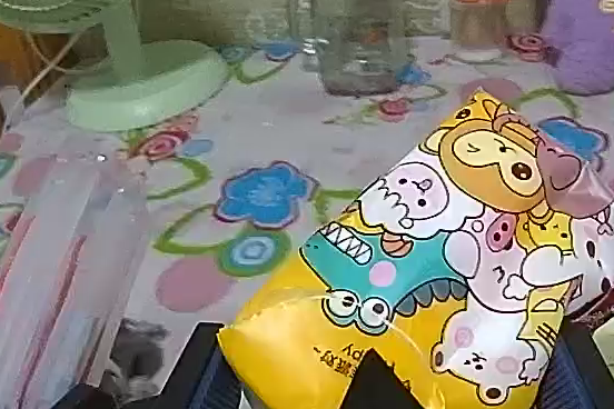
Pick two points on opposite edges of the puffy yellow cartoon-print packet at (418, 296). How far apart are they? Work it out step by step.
Physical size: about 4.4 cm
Edges: (329, 222), (536, 393)
Size in the image = sqrt((536 - 329)^2 + (393 - 222)^2) = 268 px
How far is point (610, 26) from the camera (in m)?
0.554
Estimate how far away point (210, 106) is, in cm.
62.9
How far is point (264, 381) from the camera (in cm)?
9.9
